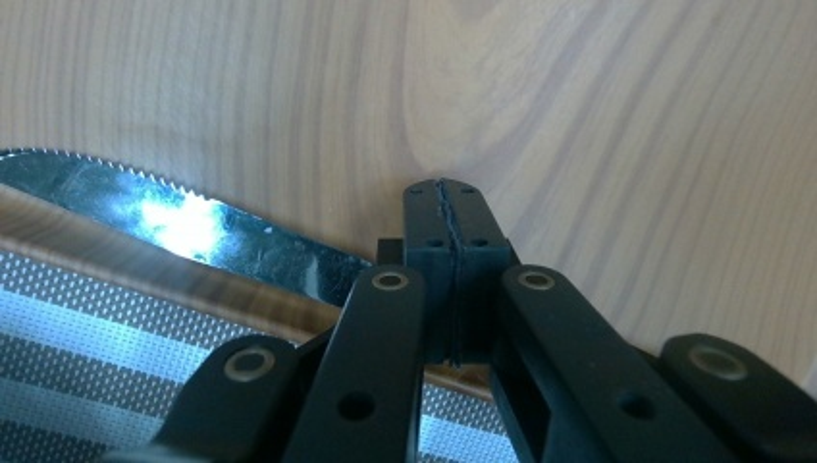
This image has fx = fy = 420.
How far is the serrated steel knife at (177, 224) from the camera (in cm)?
10.5
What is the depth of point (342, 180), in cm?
10.6
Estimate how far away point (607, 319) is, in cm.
11.8
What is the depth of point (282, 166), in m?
0.104
